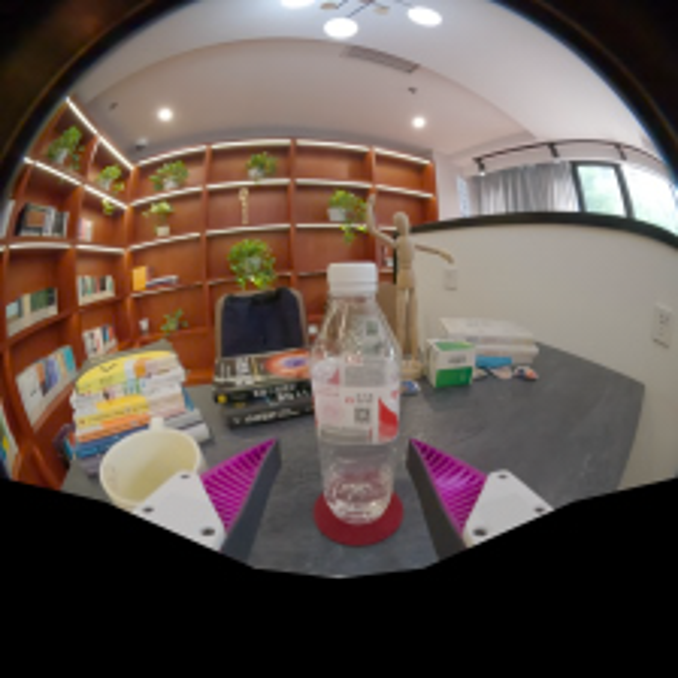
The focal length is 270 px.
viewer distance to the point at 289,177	7.1 ft
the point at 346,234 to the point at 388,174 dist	3.3 ft
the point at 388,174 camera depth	8.1 ft
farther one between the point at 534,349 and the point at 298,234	the point at 298,234
